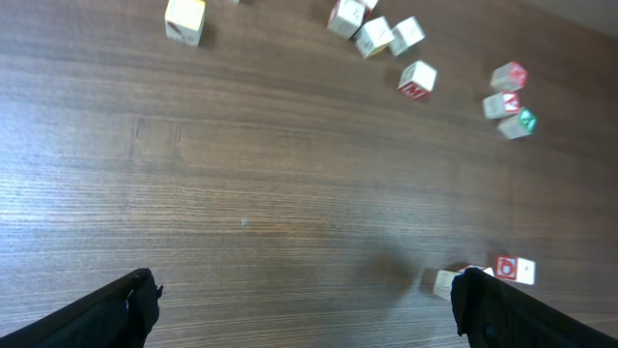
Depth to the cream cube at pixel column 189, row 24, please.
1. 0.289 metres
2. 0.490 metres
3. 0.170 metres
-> 1.
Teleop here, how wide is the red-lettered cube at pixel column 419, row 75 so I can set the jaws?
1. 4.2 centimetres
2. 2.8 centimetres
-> 1.
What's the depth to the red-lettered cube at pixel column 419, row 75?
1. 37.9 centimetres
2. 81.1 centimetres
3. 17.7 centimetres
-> 1.
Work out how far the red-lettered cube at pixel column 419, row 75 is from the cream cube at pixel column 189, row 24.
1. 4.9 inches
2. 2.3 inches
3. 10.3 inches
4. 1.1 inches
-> 3.
